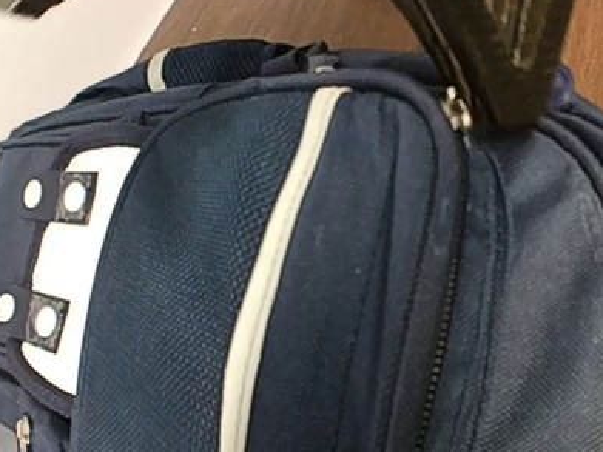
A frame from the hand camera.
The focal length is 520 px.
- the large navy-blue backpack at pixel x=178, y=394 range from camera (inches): 5.6
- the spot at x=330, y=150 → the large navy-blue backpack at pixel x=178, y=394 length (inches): 3.2
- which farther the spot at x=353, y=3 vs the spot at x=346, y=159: spot at x=353, y=3
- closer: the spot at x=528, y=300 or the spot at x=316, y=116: spot at x=528, y=300
